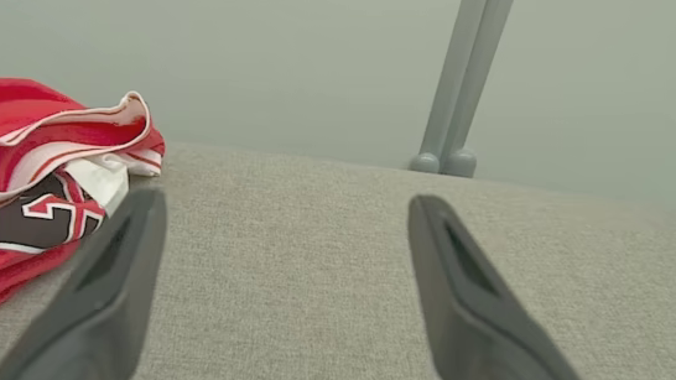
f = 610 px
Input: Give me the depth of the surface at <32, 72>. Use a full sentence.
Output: The surface at <32, 72> is at a depth of 70 centimetres.
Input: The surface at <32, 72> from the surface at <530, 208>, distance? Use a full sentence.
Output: The estimated distance from the surface at <530, 208> to the surface at <32, 72> is 58 centimetres.
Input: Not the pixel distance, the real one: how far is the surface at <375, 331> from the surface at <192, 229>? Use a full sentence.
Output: From the surface at <375, 331> to the surface at <192, 229> it is 12 centimetres.
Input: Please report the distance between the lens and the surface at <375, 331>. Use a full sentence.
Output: The picture puts the surface at <375, 331> at a depth of 31 centimetres.
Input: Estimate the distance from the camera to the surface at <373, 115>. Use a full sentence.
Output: The surface at <373, 115> sits 78 centimetres from the camera.
